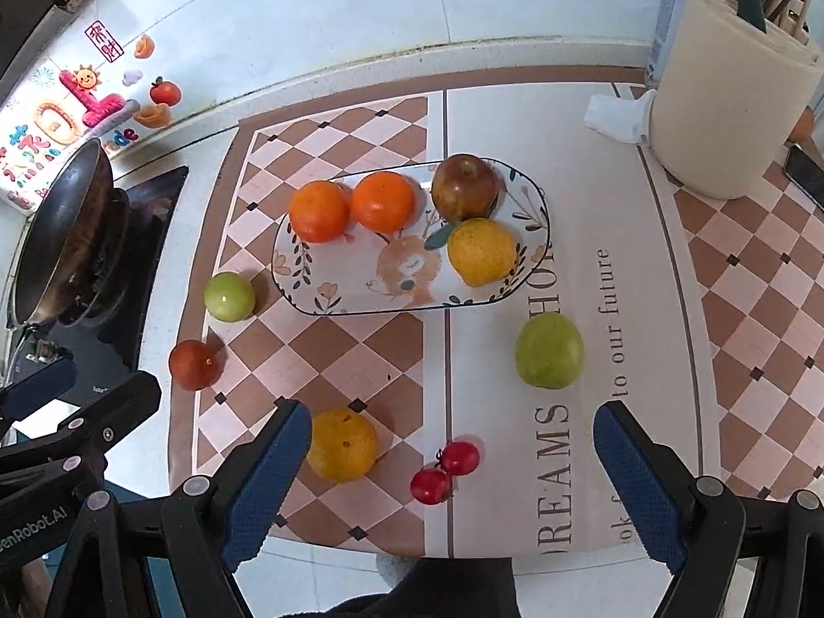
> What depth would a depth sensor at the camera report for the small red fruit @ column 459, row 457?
Close to 11.5 inches.
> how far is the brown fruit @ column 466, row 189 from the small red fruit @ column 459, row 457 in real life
Straight line: 8.8 inches.
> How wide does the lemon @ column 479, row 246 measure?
Approximately 2.1 inches.
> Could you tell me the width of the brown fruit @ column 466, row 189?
Best guess: 2.3 inches.
